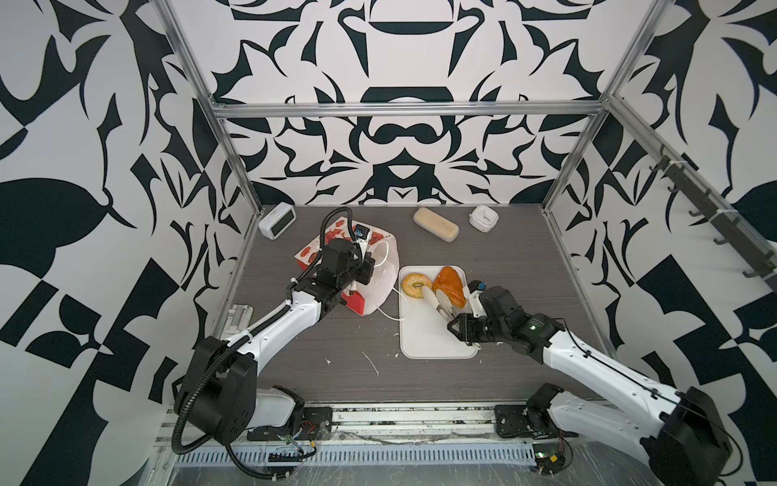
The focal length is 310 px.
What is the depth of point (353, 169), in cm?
114.5
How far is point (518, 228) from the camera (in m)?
1.192
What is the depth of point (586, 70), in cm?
88.8
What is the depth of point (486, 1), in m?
0.760
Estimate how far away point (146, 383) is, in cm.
66.8
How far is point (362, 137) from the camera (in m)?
1.053
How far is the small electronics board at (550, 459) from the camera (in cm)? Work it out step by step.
Physical span ≈ 7.0 cm
Edge pixels: (534, 459), (565, 459)
Span in the image = 565 − 534 = 31 px
Depth = focal length × physical span / span in the image = 310 × 7.0 / 31 = 70.0 cm
